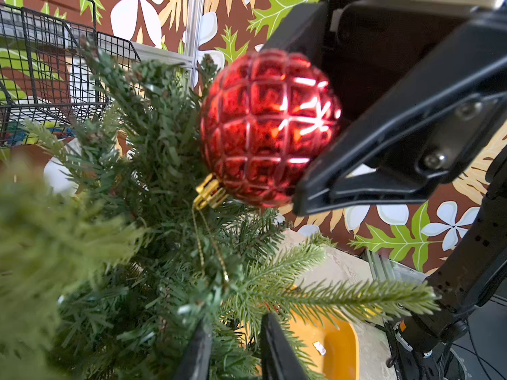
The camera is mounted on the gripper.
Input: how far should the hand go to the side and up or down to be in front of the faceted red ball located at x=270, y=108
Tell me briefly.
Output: The move is 10 millimeters right and 80 millimeters up.
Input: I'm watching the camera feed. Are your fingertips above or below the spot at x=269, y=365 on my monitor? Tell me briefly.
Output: The fingertips appear above the spot at x=269, y=365 in the image.
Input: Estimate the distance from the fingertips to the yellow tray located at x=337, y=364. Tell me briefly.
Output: roughly 409 millimeters
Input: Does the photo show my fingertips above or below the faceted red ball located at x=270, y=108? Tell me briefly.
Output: The fingertips appear below the faceted red ball located at x=270, y=108 in the photo.
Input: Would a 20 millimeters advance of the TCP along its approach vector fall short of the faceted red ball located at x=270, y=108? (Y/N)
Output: N
